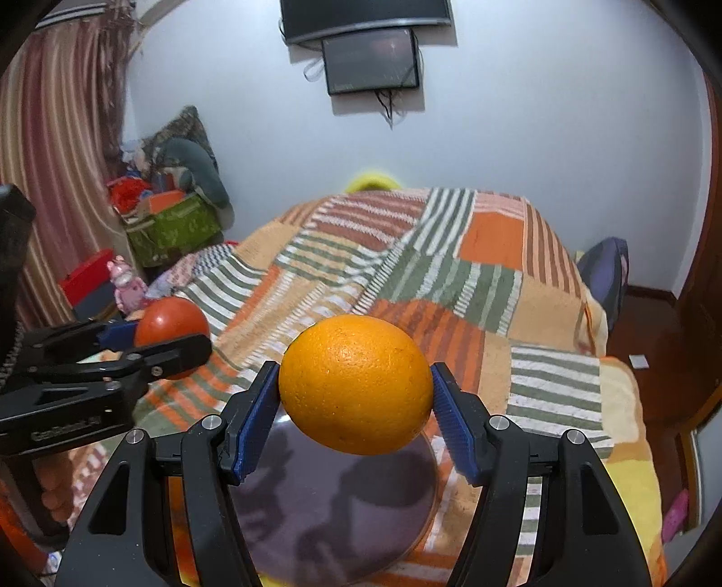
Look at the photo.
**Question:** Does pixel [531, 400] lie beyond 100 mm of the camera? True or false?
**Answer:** True.

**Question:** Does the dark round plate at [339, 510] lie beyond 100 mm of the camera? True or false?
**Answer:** True.

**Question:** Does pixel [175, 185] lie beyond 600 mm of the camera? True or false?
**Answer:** True.

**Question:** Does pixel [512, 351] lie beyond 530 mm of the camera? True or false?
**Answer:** False.

